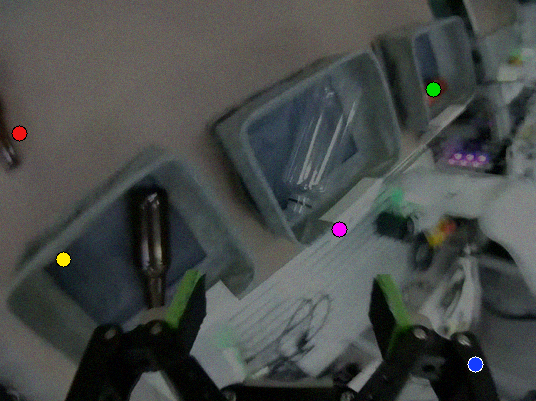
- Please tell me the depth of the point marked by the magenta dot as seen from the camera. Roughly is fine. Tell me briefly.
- Maybe 51 cm.
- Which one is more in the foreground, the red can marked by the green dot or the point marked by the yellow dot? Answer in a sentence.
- I'd say the point marked by the yellow dot.
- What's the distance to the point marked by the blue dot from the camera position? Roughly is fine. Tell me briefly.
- Around 7 cm.
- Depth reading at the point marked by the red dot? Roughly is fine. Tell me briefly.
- Roughly 30 cm.
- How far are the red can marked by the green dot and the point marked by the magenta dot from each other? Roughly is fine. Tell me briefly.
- Approximately 43 cm.
